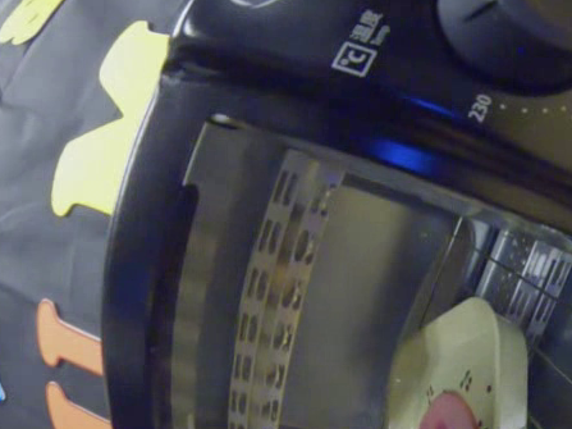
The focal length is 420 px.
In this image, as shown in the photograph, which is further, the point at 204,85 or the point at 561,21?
the point at 204,85

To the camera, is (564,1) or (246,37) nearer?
(564,1)

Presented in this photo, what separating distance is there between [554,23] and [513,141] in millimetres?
26

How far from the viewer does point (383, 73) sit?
66mm

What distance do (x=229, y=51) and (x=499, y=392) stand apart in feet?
0.46

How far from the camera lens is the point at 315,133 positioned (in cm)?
7.6

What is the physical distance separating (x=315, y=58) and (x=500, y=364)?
0.420 ft

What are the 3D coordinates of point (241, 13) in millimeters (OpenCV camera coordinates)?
(-14, -42, 70)

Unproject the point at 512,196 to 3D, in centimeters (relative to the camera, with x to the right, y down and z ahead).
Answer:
(4.4, -0.5, 7.1)

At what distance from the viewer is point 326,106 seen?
0.07m

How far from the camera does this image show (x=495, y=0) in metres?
0.05

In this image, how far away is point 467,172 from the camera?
0.07m

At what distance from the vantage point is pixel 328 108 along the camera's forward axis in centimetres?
7.3

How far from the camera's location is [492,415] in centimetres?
11.4

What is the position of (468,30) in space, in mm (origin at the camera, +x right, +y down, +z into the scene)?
(26, -37, 59)

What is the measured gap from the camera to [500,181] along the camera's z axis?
2.78 inches

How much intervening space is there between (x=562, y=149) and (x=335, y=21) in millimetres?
51

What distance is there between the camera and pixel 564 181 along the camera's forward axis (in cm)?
6.5
